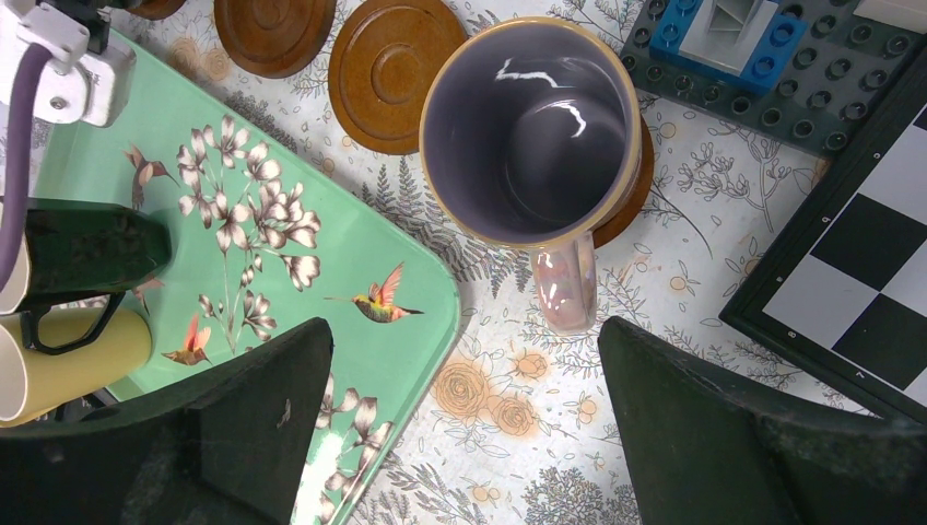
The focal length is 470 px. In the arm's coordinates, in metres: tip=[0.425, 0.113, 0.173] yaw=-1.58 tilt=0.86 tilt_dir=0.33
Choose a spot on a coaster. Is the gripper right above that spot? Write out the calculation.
Coaster: at (271, 32)
Where the gripper would land: (563, 276)
Error right in the image ≈ -0.222 m
Error up in the image ≈ 0.184 m
Image right, in the arm's axes = (cos(yaw), sin(yaw)) = (cos(-1.58), sin(-1.58)) = (-0.009, -1.000)
Image up, in the arm's axes = (-sin(yaw), cos(yaw)) = (1.000, -0.009)
Move = error right · image right + error up · image up = -0.222 · (-0.009, -1.000) + 0.184 · (1.000, -0.009) = (0.186, 0.220) m
New position = tip + move = (0.425, 0.113) + (0.186, 0.220) = (0.611, 0.333) m
Length of the move = √(0.186² + 0.220²) = 0.288 m
Lined up (within 0.02 m)? 0.288 ≥ 0.02, so no
